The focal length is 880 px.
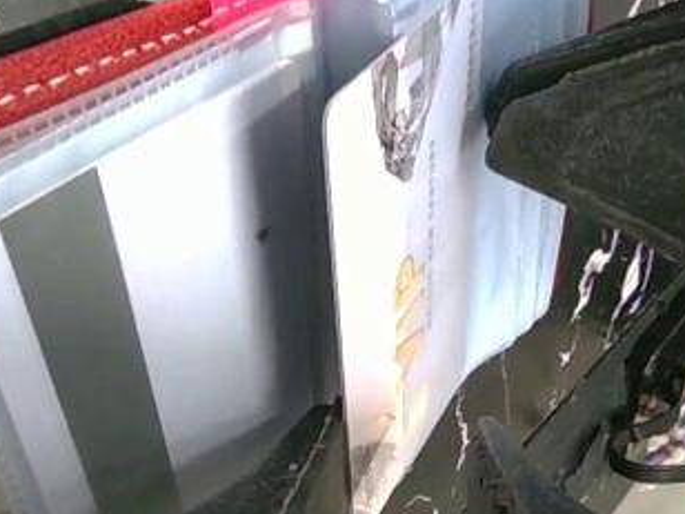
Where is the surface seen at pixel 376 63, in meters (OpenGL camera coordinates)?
(0.005, 0.025, -0.118)

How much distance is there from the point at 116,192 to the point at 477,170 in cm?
8.0

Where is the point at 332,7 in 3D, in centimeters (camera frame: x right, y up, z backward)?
(-0.1, 3.4, -12.3)

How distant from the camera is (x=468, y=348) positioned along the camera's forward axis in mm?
183

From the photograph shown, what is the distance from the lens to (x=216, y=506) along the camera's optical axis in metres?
0.099

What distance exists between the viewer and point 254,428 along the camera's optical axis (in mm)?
137

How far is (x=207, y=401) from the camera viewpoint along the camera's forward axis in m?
0.125

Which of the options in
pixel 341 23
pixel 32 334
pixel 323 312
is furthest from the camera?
pixel 323 312

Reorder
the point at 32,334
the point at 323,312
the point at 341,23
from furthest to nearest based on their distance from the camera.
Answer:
the point at 323,312
the point at 341,23
the point at 32,334

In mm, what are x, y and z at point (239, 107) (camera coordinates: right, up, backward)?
(-13, 18, -112)

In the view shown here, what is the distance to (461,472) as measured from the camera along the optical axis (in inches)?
9.37

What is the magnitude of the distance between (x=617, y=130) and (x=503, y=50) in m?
0.028

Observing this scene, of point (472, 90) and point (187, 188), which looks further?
point (472, 90)

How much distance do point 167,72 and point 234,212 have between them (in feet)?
0.068

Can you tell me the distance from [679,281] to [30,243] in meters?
0.322

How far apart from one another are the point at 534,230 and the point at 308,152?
0.079 meters

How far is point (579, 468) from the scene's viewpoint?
0.336m

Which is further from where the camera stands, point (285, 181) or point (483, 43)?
point (483, 43)

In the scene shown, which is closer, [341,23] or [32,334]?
[32,334]

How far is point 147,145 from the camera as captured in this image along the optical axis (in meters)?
0.102

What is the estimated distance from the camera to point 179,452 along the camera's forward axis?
0.124 m

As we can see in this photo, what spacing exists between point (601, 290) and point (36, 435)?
21.1cm

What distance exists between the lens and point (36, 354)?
9.8cm
